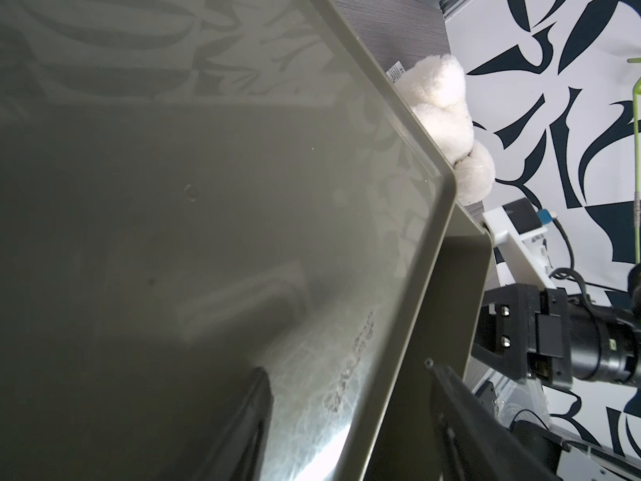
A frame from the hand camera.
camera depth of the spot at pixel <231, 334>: 3.8 inches
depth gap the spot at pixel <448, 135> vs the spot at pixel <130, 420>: 10.1 inches
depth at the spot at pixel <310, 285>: 4.4 inches
